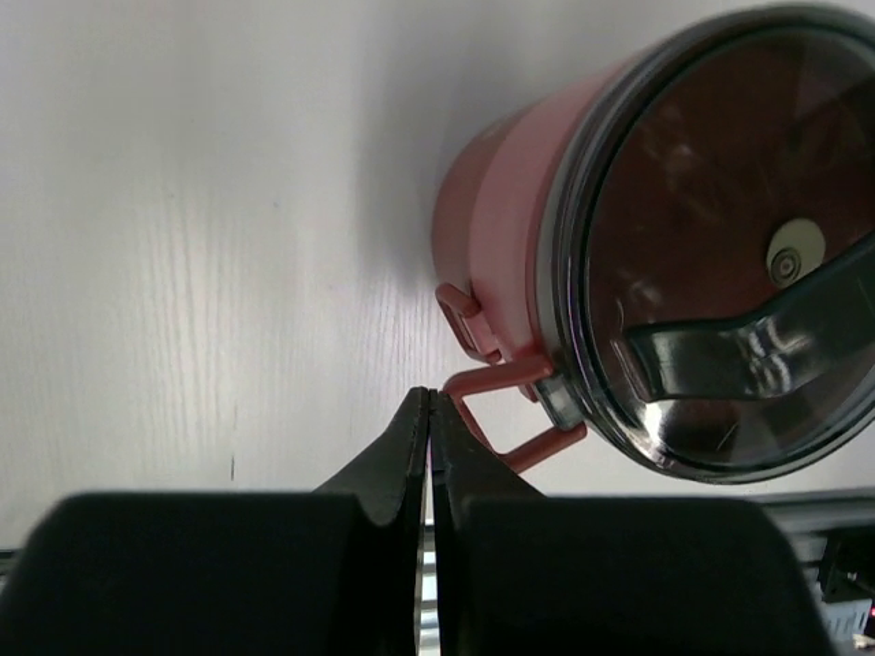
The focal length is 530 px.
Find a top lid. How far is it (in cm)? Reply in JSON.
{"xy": [752, 351], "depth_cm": 12.8}
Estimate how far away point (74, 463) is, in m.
0.297
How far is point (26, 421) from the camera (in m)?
0.286
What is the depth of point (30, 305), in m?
0.273
